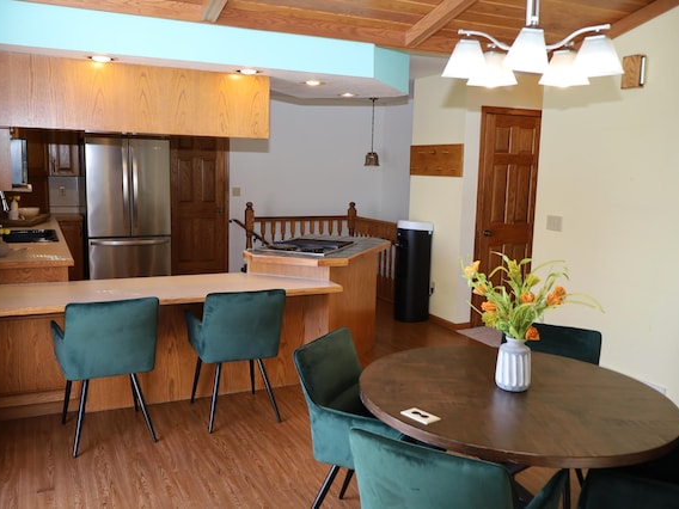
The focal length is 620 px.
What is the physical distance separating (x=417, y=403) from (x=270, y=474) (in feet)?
4.19

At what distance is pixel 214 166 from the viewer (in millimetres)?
7688

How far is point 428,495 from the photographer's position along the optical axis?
67.3 inches

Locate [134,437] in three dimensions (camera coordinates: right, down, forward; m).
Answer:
(-1.16, 1.04, 3.51)

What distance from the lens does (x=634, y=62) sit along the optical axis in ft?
13.4

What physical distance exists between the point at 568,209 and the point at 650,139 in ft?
2.67

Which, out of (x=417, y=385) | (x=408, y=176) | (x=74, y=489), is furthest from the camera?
(x=408, y=176)

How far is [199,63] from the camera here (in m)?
3.59

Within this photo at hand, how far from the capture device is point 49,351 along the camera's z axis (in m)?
3.69

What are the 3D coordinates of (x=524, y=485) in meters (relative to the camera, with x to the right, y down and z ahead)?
(0.92, 1.16, 3.12)

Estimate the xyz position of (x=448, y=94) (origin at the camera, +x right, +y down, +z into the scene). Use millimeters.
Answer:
(1041, -1520, 5936)

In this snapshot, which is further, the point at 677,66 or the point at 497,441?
the point at 677,66

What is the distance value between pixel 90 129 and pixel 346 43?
1.63 metres

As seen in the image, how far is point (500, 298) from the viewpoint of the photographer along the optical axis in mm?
2324

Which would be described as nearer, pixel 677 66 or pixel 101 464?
pixel 101 464

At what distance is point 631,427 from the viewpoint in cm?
205

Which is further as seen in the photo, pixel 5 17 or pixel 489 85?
pixel 5 17

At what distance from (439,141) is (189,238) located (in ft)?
11.0

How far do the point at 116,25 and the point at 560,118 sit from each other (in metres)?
3.20

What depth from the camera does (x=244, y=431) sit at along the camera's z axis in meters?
3.64

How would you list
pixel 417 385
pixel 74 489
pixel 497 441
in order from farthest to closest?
pixel 74 489 > pixel 417 385 > pixel 497 441

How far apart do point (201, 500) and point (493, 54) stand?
2.35 metres

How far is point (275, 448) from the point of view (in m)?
3.44
